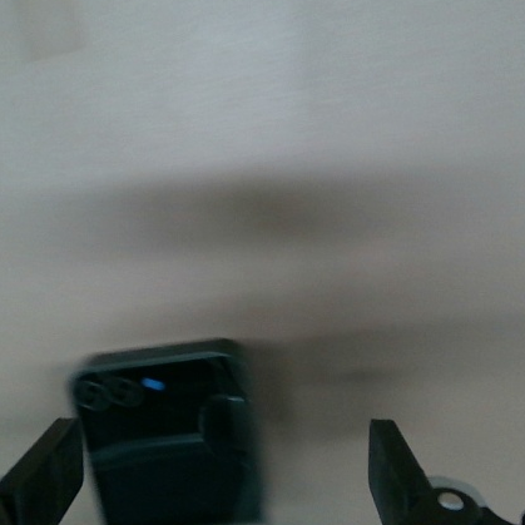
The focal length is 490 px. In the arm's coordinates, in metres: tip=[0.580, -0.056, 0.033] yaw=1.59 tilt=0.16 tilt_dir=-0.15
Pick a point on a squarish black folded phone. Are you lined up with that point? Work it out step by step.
Squarish black folded phone: pixel (171, 441)
Where the gripper would land: (231, 398)
Gap right in the picture: about -0.023 m
Gap up in the picture: about -0.018 m
Picture right, in the arm's axes = (cos(yaw), sin(yaw)) = (cos(1.59), sin(1.59)) = (-0.019, 1.000)
Picture up, in the arm's axes = (-sin(yaw), cos(yaw)) = (-1.000, -0.019)
Move = gap right * picture right + gap up * picture up = -0.023 * (-0.019, 1.000) + (-0.018) * (-1.000, -0.019) = (0.018, -0.023) m
New position = tip + move = (0.580, -0.056) + (0.018, -0.023) = (0.598, -0.079) m
Length of the move = sqrt(0.018^2 + (-0.023)^2) = 0.029 m
Lined up (within 0.02 m)? 0.029 >= 0.02, so no
